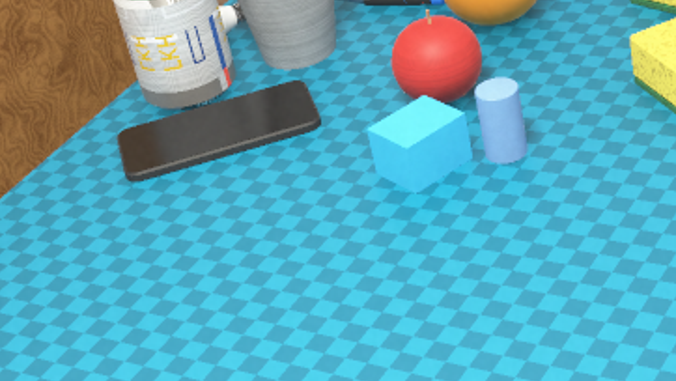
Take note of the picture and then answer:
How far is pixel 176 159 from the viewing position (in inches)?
44.31

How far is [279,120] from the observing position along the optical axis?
1.143 m

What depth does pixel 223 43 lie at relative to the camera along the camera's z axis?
3.916 ft

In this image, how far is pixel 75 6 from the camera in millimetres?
1598

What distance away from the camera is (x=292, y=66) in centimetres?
121.9

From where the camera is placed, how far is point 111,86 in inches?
65.39

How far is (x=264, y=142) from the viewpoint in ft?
3.710

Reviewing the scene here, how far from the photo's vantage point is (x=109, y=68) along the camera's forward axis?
165.4cm
